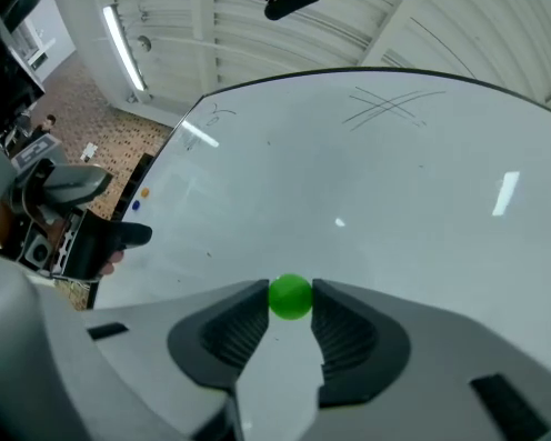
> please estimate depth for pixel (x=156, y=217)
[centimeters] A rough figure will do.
approx. 33 centimeters
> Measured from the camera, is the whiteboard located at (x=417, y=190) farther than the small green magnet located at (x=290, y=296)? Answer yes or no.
yes
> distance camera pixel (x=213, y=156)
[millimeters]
approx. 324 millimeters
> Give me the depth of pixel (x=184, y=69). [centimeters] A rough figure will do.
approx. 148 centimeters
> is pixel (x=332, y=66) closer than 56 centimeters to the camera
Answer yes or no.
no
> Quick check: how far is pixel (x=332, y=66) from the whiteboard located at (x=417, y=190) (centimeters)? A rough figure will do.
approx. 160 centimeters
